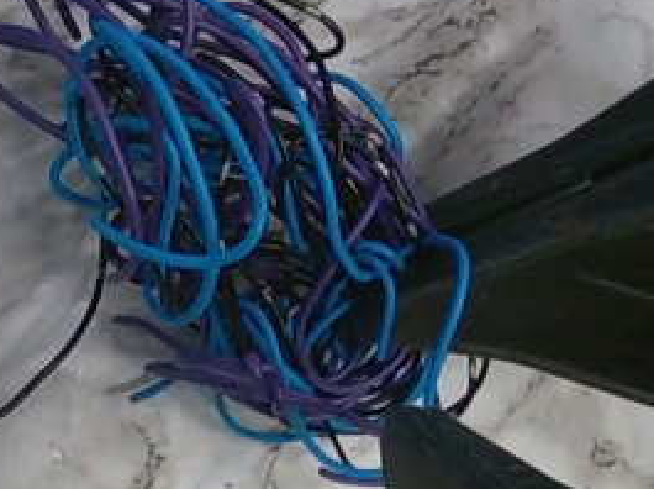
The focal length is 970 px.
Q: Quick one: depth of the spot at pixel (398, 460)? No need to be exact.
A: 15 centimetres.
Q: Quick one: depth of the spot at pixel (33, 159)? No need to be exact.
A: 18 centimetres.
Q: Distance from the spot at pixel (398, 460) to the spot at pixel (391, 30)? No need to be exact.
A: 12 centimetres.
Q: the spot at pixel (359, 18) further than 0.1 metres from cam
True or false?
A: True.
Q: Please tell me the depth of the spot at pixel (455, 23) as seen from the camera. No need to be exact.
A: 25 centimetres.
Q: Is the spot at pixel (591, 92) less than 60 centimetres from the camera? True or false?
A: True.
